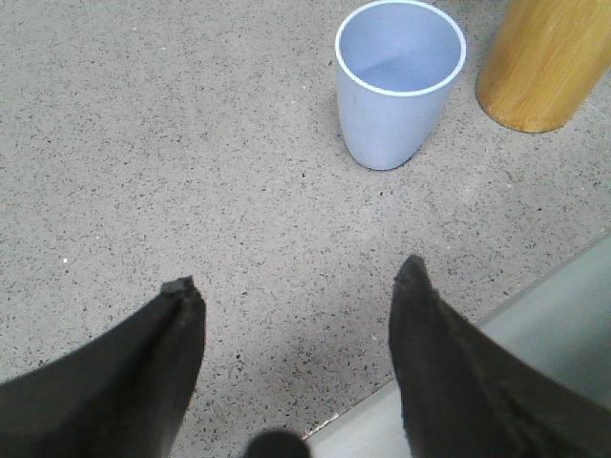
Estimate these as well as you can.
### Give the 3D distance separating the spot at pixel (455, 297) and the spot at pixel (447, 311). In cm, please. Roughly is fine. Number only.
24

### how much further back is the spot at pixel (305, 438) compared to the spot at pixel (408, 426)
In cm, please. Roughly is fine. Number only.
18

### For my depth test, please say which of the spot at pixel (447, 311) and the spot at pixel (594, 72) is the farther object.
spot at pixel (594, 72)

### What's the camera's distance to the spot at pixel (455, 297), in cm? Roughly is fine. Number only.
32

